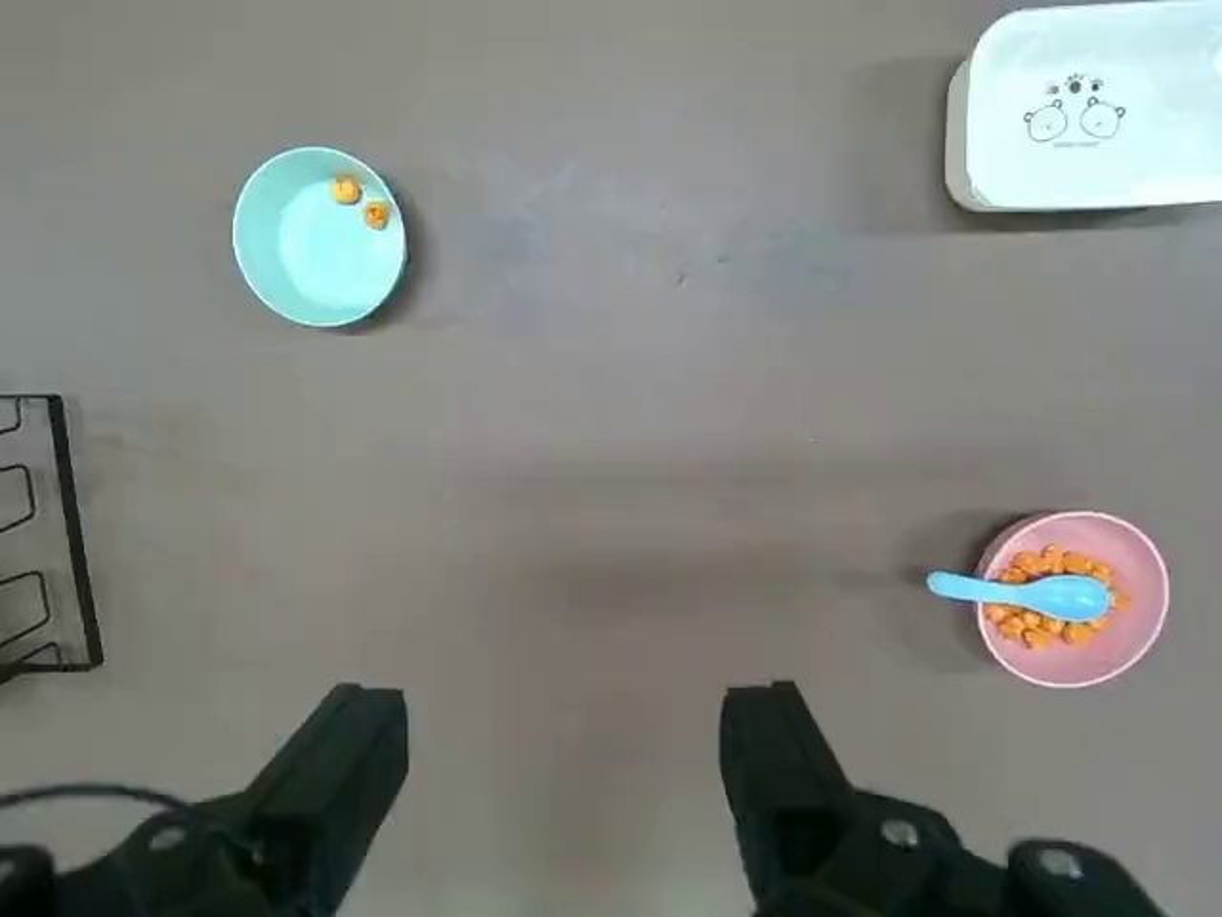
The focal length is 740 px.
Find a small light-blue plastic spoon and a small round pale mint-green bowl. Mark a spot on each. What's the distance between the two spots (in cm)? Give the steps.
Small light-blue plastic spoon: at (1011, 593), depth ≈ 53.0 cm
Small round pale mint-green bowl: at (308, 249), depth ≈ 54.5 cm
Offset in the image plane ≈ 57.2 cm
Depth offset = 54.5 - 53.0 = 1.5 cm
Straight-line distance = √(offset in the image plane² + depth offset²) = √(57.2² + 1.5²) = 57.2 cm
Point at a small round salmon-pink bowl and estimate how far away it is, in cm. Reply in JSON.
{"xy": [1127, 621], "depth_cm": 55.1}
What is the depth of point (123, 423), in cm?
57.8
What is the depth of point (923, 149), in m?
0.528
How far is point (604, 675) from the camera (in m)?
0.610
